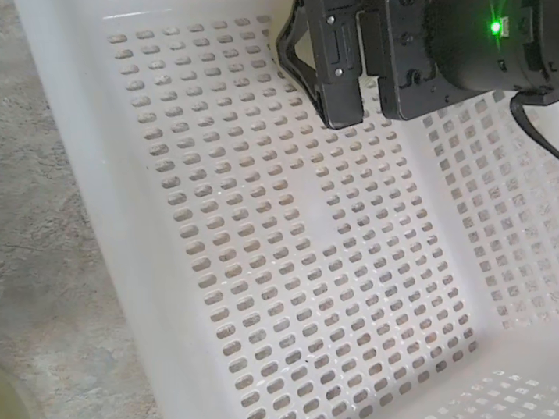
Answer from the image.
The photo places the surface at (162, 179) at a depth of 12.2 inches.
The range from the camera to the surface at (269, 340) is 12.0 inches.
Measured point to point, the surface at (269, 340) and the surface at (336, 80) are 5.6 inches apart.
